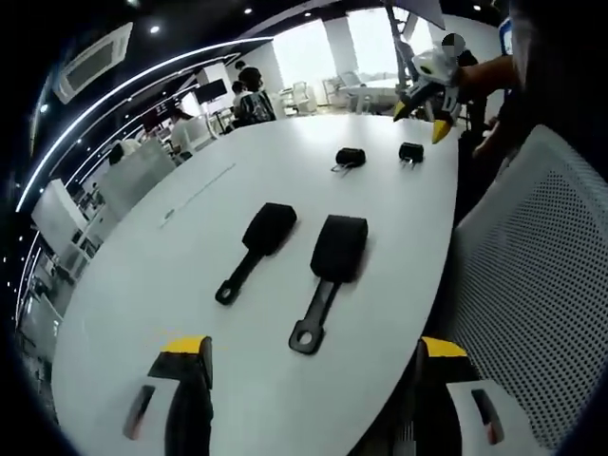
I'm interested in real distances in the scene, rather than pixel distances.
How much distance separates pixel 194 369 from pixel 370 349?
148 millimetres

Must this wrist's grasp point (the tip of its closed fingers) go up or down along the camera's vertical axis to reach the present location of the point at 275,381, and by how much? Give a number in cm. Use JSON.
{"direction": "down", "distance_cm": 7.2}

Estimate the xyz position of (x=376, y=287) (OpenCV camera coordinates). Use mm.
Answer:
(65, 47, 199)

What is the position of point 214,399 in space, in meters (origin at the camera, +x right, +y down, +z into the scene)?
(-0.104, 0.164, 0.143)

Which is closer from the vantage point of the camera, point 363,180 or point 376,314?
point 376,314

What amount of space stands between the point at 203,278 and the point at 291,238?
140 mm

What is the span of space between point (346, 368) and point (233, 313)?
0.139 meters

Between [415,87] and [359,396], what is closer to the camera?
[359,396]

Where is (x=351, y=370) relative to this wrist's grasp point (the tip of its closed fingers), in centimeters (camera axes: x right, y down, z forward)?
(3.0, 5.5, 3.4)

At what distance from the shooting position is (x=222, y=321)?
20.6 centimetres

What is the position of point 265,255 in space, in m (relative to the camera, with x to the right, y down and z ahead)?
(-0.062, 0.017, 0.257)

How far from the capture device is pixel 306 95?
11.495ft

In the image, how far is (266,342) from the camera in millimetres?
182

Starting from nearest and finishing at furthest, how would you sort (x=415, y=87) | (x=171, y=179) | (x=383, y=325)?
1. (x=383, y=325)
2. (x=415, y=87)
3. (x=171, y=179)

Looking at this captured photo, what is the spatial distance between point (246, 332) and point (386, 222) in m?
0.216

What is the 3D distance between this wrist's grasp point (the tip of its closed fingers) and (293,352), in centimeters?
7.6

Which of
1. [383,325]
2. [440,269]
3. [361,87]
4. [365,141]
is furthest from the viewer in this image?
[361,87]

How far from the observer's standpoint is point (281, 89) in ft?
12.239

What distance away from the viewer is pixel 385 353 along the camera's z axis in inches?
6.00

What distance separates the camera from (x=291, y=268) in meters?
0.238

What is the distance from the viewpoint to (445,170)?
30.6 cm

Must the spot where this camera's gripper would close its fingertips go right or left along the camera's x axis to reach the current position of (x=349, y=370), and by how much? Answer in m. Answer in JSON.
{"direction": "right", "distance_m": 0.028}

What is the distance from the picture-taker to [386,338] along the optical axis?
0.531 ft

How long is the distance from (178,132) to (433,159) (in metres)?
2.653

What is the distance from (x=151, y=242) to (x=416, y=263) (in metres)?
0.524

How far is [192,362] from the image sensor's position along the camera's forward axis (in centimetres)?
6.5

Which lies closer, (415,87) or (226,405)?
(226,405)
